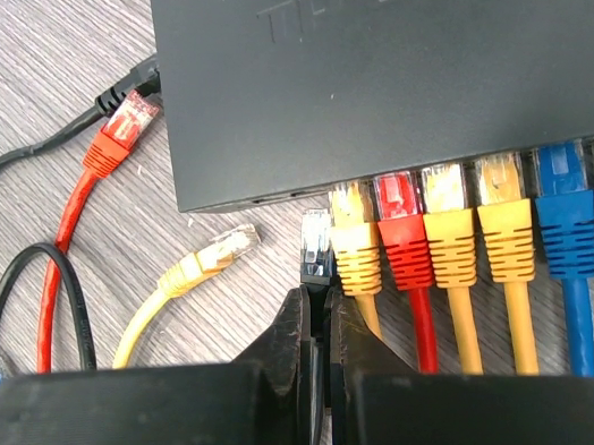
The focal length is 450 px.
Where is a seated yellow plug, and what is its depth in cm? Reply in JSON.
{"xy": [355, 230], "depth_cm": 13.2}
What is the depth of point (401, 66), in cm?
11.6
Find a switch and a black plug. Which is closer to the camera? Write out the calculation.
Switch: pixel (423, 80), depth ≈ 11.4 cm
Black plug: pixel (316, 250), depth ≈ 14.2 cm
Compare the depths: 11.4 < 14.2
Closer to the camera: switch
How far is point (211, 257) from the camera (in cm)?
16.3
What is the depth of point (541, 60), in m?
0.103
